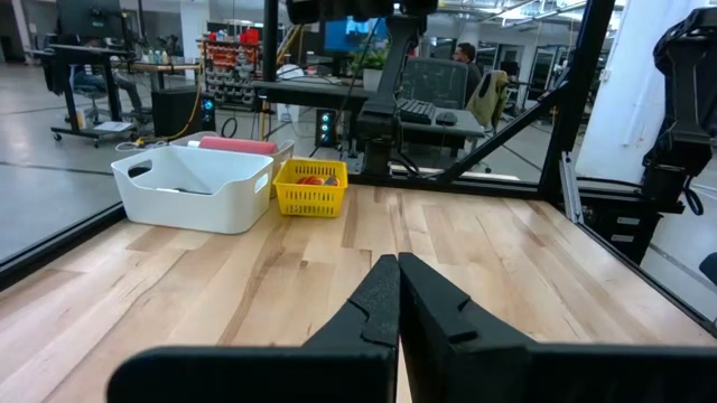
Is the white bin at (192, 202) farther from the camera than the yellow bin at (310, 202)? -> no
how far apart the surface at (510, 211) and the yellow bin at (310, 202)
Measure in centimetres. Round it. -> 38 cm
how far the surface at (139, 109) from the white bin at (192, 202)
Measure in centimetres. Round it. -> 396 cm
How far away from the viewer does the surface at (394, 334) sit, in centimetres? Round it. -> 6 cm
